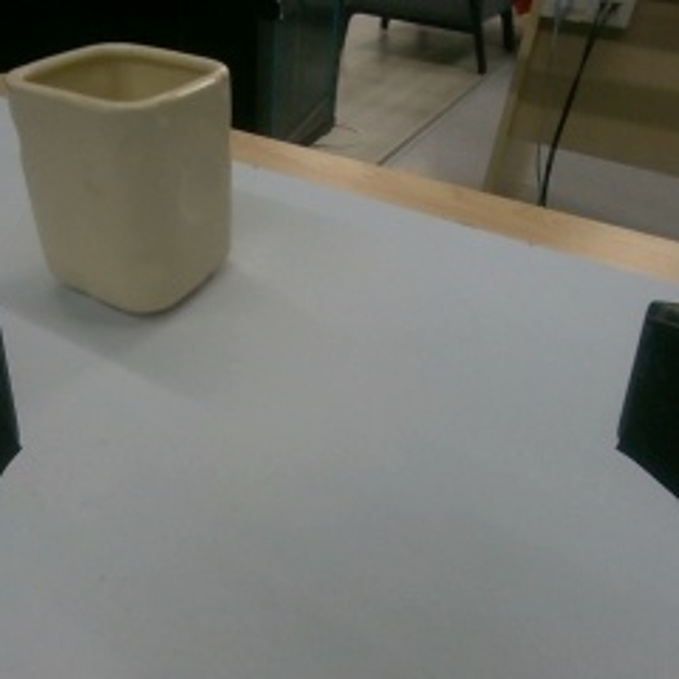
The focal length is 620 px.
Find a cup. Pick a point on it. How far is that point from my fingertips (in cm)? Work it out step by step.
Where the fingertips would meet: pixel (322, 375), depth ≈ 11.2 cm
Cup: pixel (117, 106), depth ≈ 24.2 cm
Forward = object depth − fingertip depth = 24.2 − 11.2 = 13.0 cm
Right of the fingertips ≈ -7.0 cm
Down from the fingertips ≈ -9.8 cm
Total distance = √(forward² + right² + down²) = √(13.0² + (-7.0)² + (-9.8)²) = 17.7 cm
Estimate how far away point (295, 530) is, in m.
0.22
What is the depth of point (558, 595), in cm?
20.3
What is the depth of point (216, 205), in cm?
31.0
